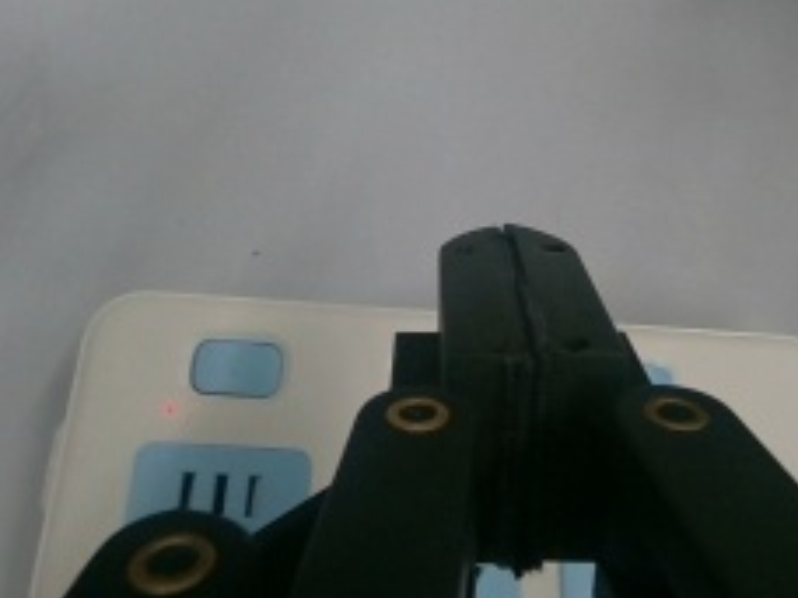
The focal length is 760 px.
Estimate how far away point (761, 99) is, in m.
0.234
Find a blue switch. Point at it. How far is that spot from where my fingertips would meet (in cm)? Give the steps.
Where the fingertips would meet: pixel (495, 292), depth: about 11.4 cm
Blue switch: pixel (236, 368), depth: about 15.8 cm
Forward = object depth - fingertip depth = 15.8 - 11.4 = 4.4 cm
Right of the fingertips: about -5.0 cm
Down from the fingertips: about 1.9 cm
Distance = sqrt(forward^2 + right^2 + down^2) = sqrt(4.4^2 + (-5.0)^2 + 1.9^2) = 6.9 cm
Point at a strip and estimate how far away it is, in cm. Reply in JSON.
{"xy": [218, 428], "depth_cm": 15.3}
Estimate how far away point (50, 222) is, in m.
0.195
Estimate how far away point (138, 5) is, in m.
0.222
